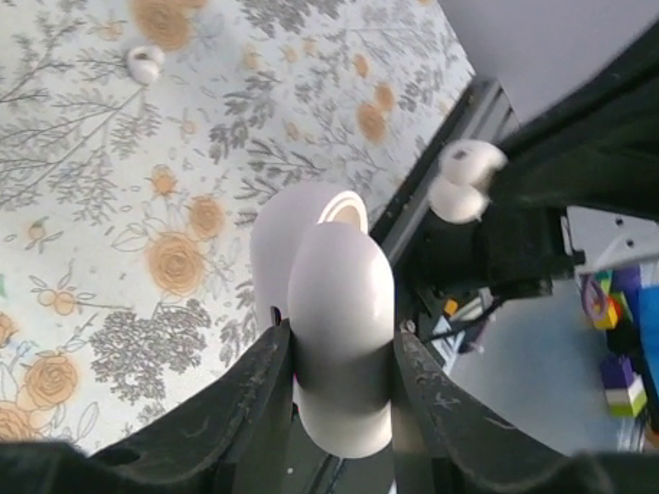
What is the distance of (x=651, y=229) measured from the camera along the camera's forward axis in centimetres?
45.8

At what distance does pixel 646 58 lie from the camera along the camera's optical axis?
0.170m

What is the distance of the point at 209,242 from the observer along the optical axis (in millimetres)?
429

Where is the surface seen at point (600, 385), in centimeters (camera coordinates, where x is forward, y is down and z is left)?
(84.8, 19.4, -38.0)

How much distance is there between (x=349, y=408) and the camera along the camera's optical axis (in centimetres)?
13.4

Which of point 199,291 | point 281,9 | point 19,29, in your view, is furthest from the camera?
point 281,9

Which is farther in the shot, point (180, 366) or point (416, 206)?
point (416, 206)

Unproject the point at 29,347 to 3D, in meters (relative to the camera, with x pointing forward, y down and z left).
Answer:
(0.332, 0.054, 0.159)

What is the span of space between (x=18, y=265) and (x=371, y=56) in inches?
15.52

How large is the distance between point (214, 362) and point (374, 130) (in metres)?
0.283

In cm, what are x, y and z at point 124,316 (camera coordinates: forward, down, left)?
(37.4, 4.2, 12.2)

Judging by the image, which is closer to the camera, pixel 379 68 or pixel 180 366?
pixel 180 366

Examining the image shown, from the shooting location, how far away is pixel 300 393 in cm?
14.0

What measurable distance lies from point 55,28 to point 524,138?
31.0cm

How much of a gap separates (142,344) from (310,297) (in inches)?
10.93

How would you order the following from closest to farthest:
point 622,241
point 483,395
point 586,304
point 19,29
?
1. point 19,29
2. point 622,241
3. point 483,395
4. point 586,304

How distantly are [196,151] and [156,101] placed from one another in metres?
0.042

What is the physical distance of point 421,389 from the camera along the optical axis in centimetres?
10.2

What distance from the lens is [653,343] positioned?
2.761ft

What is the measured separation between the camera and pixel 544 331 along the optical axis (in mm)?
757

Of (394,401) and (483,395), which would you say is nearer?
(394,401)

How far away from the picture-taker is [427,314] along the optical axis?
0.576 metres

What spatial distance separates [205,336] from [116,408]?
75mm
